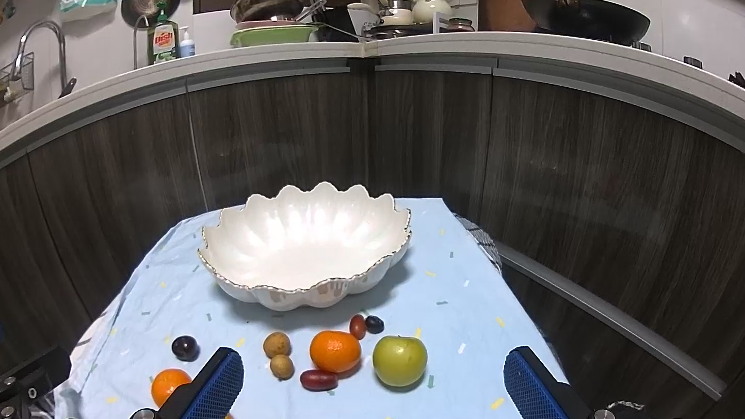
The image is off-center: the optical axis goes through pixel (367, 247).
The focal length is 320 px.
Estimate the offset from the camera to the green apple in inches, expressed along x right, y down, z forward.
(0.9, 3.4, 10.0)
